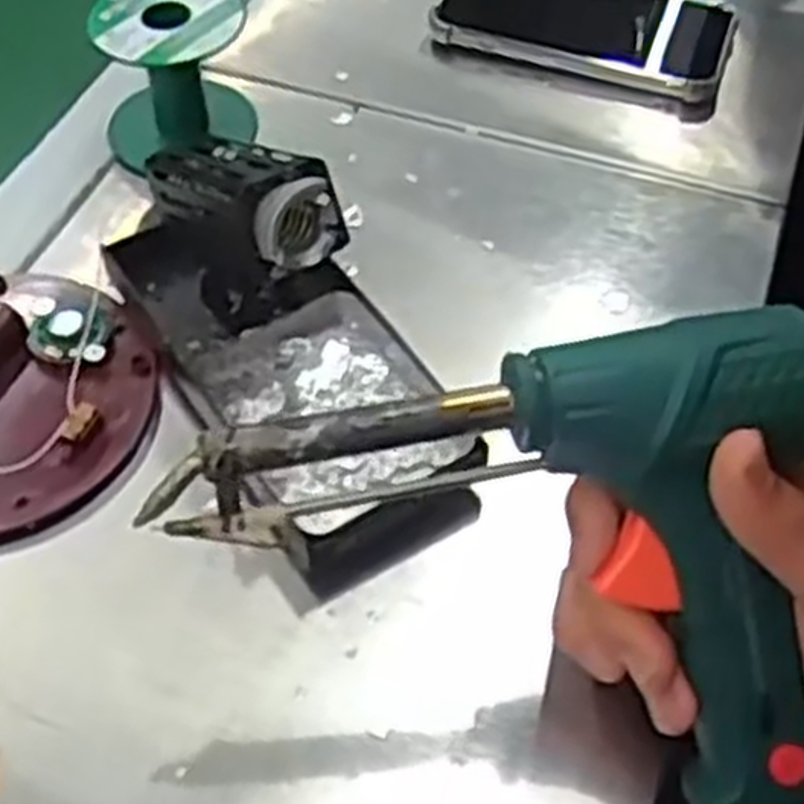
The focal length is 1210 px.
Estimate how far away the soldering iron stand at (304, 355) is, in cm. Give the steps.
Edges: (174, 152), (407, 558)
Physical size ≈ 16.8 cm
Size in pixels = √((407 − 174)² + (558 − 152)²) = 468 px
Distance from the camera = focal length × physical size / size in pixels = 1210 × 16.8 / 468 = 43.4 cm
